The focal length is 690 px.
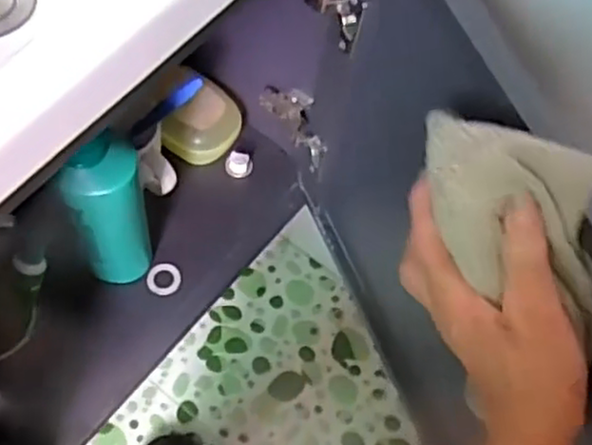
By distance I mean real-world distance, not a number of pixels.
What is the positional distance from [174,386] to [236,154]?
0.373 m

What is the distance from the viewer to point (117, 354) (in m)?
0.684

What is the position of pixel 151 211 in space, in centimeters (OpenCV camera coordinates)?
(-15.9, -1.2, 75.1)

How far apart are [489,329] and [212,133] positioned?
46.9cm

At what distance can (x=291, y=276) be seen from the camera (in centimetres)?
104.9

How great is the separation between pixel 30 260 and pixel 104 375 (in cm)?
16.8

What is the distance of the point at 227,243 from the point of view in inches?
29.47

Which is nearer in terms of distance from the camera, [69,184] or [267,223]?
[69,184]

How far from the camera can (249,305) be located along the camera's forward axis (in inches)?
40.31

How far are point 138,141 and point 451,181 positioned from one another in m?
0.415

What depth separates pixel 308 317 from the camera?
1022 millimetres

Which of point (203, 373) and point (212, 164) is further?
point (203, 373)

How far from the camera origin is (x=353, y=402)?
970mm

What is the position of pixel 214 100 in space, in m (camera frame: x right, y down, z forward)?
(-0.090, -0.133, 0.754)

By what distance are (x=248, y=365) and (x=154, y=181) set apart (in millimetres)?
373

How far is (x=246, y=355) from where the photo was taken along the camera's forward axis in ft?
3.249

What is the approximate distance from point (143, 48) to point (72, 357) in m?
0.446

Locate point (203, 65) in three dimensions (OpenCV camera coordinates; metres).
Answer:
(-0.101, -0.171, 0.752)

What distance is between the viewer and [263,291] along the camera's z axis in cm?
103.6

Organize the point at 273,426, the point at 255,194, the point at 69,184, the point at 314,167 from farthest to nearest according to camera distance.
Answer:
the point at 273,426, the point at 255,194, the point at 314,167, the point at 69,184

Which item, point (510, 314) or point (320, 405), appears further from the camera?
point (320, 405)

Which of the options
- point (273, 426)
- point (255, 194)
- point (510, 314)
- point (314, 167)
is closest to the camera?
point (510, 314)

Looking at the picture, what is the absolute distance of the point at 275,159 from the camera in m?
0.794
